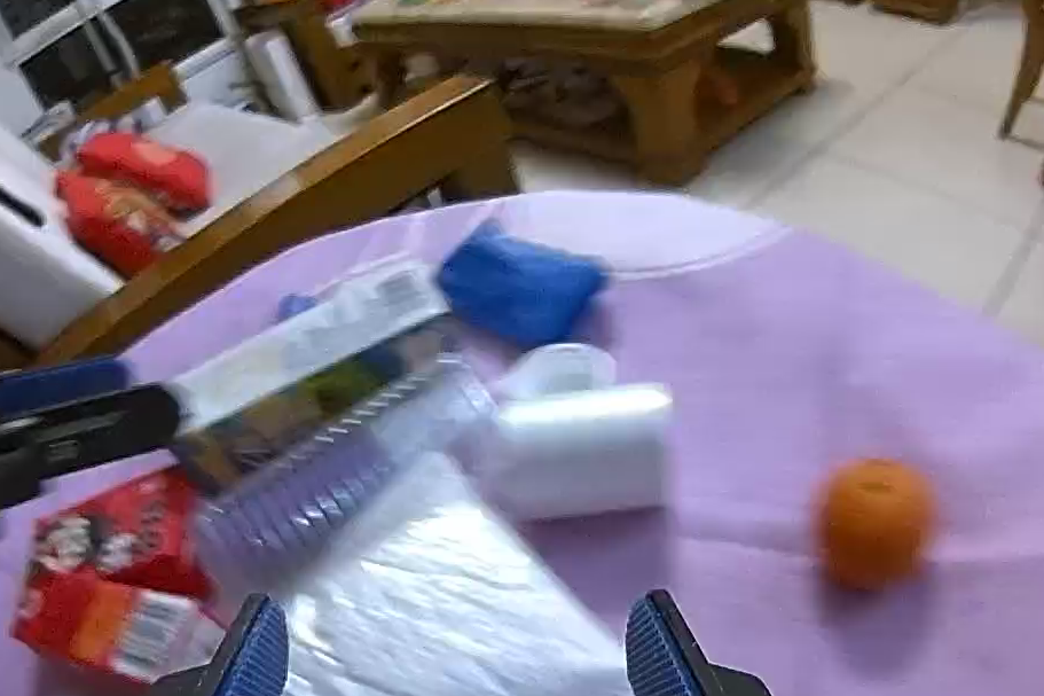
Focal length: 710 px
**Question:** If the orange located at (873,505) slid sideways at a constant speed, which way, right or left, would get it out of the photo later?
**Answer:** left

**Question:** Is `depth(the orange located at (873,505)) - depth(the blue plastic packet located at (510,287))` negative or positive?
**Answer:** negative

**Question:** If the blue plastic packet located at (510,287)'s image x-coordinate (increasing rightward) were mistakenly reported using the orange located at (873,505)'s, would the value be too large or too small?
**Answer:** too large

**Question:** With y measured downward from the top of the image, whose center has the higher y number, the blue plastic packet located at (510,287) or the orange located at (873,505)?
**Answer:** the orange

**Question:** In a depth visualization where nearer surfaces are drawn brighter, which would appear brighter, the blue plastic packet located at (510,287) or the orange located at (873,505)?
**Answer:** the orange

